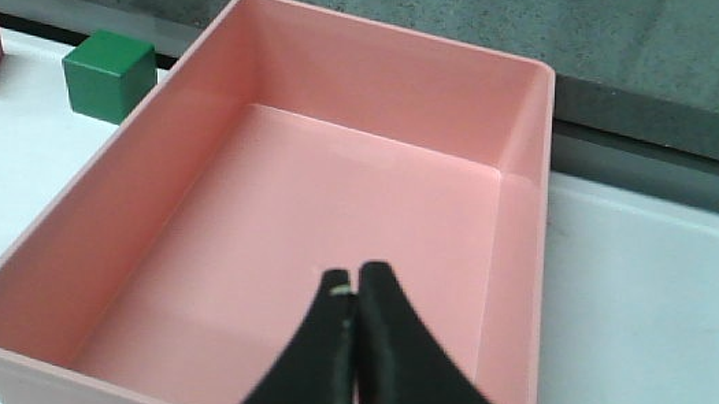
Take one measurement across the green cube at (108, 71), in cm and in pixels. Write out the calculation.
Physical size ≈ 6.7 cm
Edge pixels: (96, 116), (119, 34)
Size in the image = √((119 - 96)² + (116 - 34)²) = 85 px
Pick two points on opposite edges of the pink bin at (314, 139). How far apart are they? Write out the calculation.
Physical size ≈ 25.3 cm
Edge pixels: (32, 225), (542, 254)
Size in the image = √((542 - 32)² + (254 - 225)²) = 511 px
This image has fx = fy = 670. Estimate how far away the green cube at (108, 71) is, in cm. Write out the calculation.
Distance = focal length · physical size / size in the image = 670 · 6.7 / 85 = 52.8 cm
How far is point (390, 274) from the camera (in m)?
0.107
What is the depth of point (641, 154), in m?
0.526
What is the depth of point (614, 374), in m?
0.414
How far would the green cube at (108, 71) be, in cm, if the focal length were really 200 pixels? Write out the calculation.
Distance = focal length · physical size / size in the image = 200 · 6.7 / 85 = 15.8 cm
